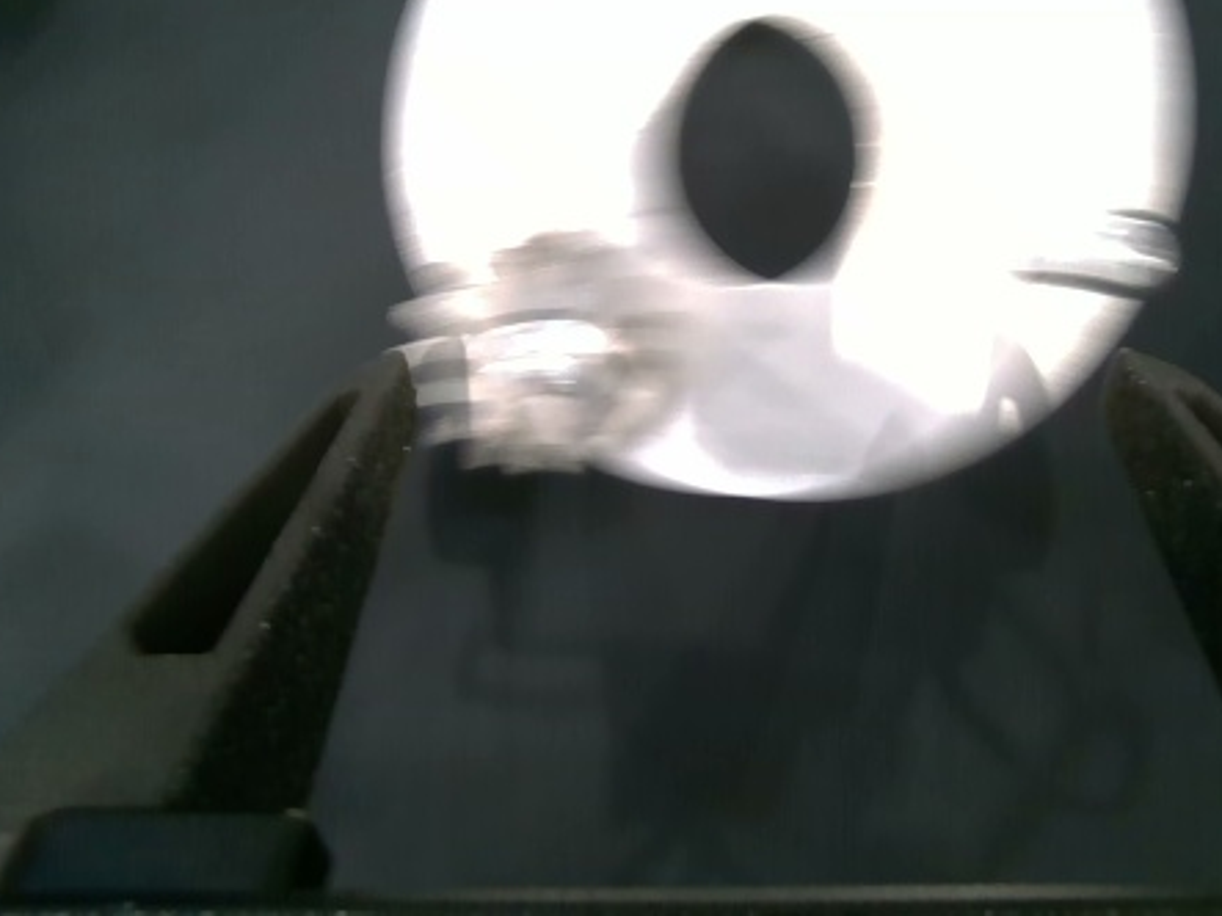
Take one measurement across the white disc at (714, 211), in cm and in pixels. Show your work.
Physical size ≈ 15.1 cm
Edges: (393, 211), (1176, 211)
Size in the image = 1176 − 393 = 783 px
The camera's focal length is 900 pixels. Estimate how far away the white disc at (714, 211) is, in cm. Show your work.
Distance = focal length × physical size / size in the image = 900 × 15.1 / 783 = 17.4 cm
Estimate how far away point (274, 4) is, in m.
0.173
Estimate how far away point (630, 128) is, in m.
0.167
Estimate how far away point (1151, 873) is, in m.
0.199
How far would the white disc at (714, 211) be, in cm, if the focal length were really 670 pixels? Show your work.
Distance = focal length × physical size / size in the image = 670 × 15.1 / 783 = 12.9 cm
